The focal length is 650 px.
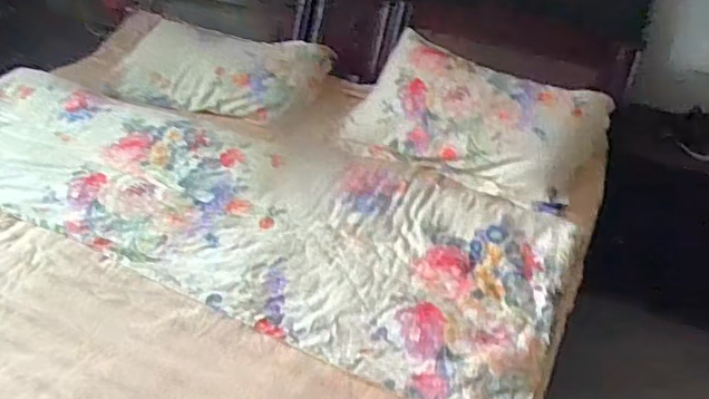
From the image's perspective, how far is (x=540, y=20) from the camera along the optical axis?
2107 millimetres

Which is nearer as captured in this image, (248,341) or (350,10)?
(248,341)

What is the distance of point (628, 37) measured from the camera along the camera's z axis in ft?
6.59

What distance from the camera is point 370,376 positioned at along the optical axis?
114.9cm

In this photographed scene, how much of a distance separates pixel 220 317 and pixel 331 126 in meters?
0.87

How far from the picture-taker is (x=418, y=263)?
134.3 centimetres

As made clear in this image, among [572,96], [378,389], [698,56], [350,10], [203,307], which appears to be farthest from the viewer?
[350,10]

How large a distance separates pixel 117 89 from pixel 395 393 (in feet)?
4.60

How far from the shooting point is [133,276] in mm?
1299

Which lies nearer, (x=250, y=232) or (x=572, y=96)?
(x=250, y=232)

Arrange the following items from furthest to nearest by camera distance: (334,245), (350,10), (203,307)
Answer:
(350,10)
(334,245)
(203,307)

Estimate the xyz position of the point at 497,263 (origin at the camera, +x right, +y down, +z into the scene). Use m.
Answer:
(0.293, 0.131, 1.327)

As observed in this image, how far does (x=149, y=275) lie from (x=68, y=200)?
297mm

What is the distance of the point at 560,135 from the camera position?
1.70 m

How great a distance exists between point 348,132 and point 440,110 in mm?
301

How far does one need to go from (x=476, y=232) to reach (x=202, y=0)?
4.908 ft

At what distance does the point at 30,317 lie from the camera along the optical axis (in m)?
1.20

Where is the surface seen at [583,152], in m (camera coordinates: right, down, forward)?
(0.608, -0.126, 1.720)

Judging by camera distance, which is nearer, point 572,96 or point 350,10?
point 572,96

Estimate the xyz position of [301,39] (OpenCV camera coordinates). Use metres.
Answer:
(-0.183, -0.554, 2.244)

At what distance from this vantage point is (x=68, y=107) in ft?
5.55

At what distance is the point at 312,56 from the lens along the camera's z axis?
2.13m

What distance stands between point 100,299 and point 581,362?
56.60 inches
